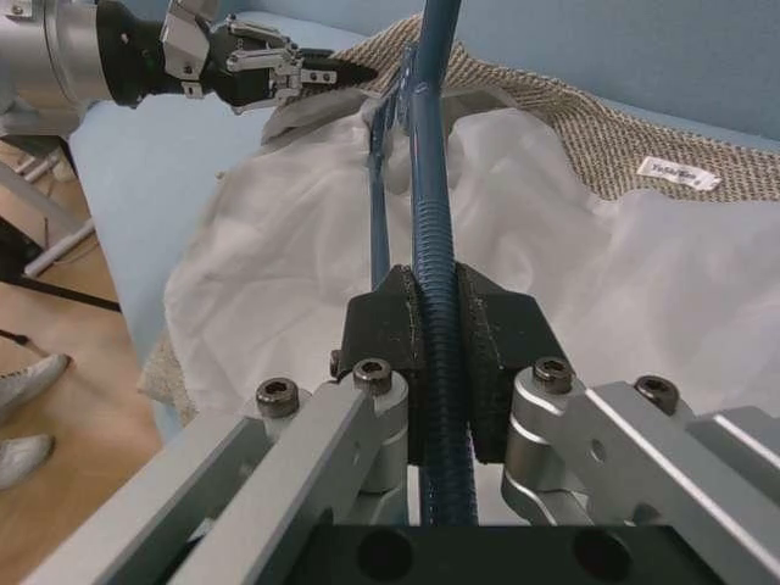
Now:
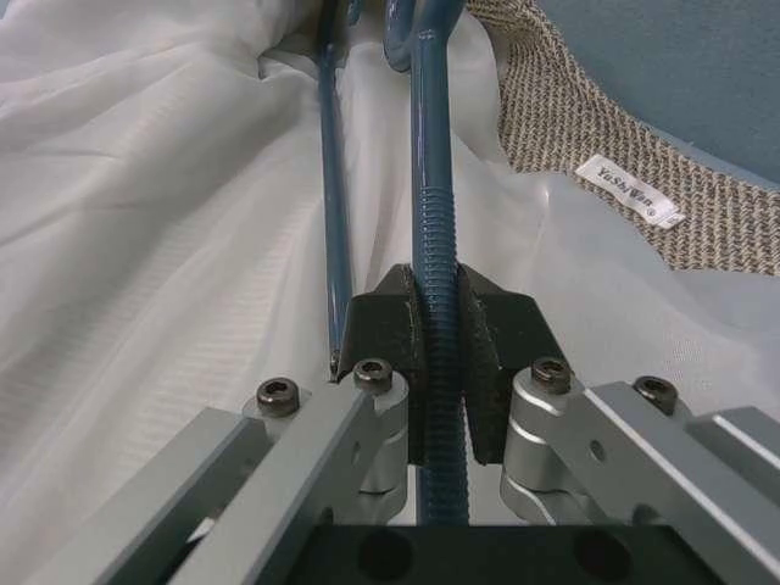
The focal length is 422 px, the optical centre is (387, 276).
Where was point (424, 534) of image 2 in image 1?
on the gripper
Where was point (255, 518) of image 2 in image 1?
on the gripper
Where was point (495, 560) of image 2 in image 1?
on the gripper
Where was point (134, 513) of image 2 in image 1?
on the gripper
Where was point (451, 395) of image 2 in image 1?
moved
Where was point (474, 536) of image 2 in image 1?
on the gripper
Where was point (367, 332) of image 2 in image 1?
on the gripper
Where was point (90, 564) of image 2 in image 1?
on the gripper
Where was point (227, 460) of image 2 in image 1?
on the gripper
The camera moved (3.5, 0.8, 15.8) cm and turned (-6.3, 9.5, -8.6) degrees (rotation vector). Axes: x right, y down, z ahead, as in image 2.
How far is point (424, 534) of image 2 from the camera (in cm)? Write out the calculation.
In image 1: it moves with the camera, so can't triangulate
Depth by eye ≈ 6.7 cm
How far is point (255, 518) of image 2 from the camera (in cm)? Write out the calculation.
In image 1: it moves with the camera, so can't triangulate
Depth by eye ≈ 6.6 cm
